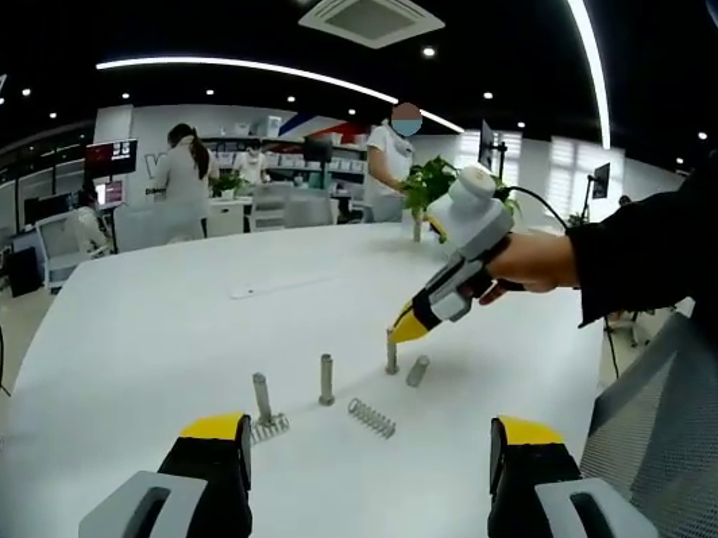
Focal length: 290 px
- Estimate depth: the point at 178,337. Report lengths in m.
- Roughly 0.358 metres
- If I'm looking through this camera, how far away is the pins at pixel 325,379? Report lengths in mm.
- Roughly 265 millimetres
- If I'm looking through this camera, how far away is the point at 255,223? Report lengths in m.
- Roughly 2.853 metres
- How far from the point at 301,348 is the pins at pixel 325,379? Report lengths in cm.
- Roughly 11.9 centimetres
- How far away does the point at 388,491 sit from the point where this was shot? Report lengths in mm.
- Roughly 176 millimetres
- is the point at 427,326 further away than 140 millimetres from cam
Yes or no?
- Yes
